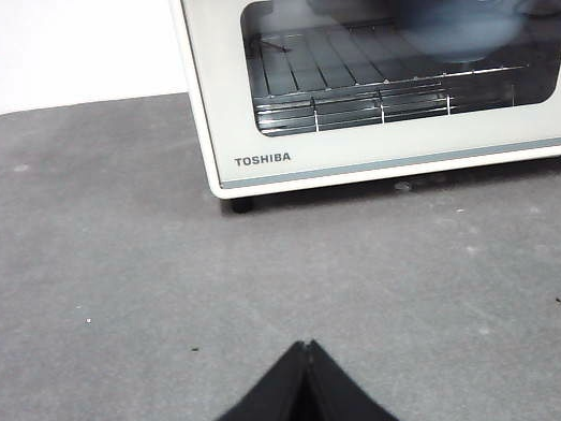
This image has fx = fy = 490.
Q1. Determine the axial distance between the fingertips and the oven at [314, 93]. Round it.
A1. 26 cm

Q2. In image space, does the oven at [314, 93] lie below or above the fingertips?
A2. above

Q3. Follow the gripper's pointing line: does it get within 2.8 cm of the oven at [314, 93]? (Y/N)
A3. N

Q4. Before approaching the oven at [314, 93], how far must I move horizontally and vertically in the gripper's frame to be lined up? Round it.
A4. 1 cm to the right; 6 cm up

